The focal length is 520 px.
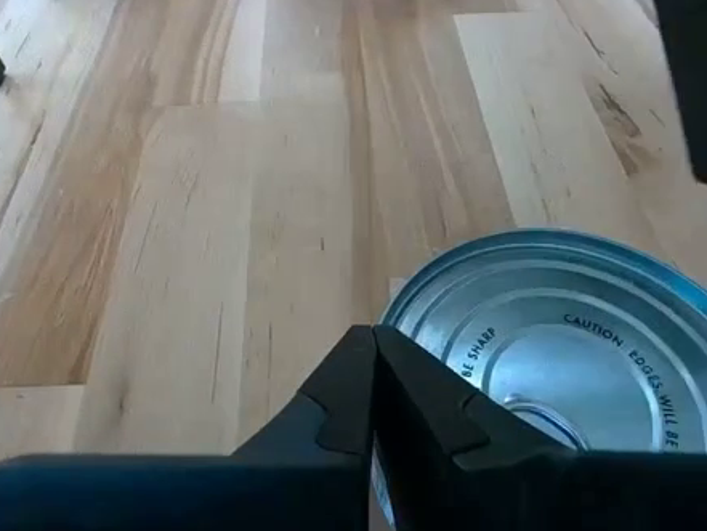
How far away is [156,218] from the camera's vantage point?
0.166 metres

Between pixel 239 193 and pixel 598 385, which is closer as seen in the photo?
pixel 598 385

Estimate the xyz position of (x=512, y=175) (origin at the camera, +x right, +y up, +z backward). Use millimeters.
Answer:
(53, 30, -177)

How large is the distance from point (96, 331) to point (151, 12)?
159 millimetres

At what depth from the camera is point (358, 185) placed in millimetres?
174

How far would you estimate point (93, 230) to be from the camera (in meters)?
0.164

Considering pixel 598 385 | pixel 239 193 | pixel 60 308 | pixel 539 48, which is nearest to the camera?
pixel 598 385

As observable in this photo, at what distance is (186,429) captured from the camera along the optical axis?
0.428 feet

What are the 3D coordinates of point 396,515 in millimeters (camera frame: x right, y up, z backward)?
(7, -41, -85)

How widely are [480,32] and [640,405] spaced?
164 millimetres

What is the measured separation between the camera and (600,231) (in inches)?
6.48

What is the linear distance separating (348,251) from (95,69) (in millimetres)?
138

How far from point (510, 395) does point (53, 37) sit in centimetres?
23.4

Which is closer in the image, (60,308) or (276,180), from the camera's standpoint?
(60,308)

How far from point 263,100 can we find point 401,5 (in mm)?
83

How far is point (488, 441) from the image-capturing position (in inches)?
2.41

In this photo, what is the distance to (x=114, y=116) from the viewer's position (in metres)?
0.193

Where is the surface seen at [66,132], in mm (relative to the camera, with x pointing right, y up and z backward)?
(-108, 50, -188)

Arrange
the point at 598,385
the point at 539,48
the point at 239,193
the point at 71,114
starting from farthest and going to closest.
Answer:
the point at 539,48 → the point at 71,114 → the point at 239,193 → the point at 598,385

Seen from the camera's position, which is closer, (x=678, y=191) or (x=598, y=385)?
(x=598, y=385)

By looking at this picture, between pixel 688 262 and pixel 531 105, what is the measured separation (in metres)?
0.077

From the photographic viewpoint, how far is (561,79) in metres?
0.204

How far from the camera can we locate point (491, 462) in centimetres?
5.7
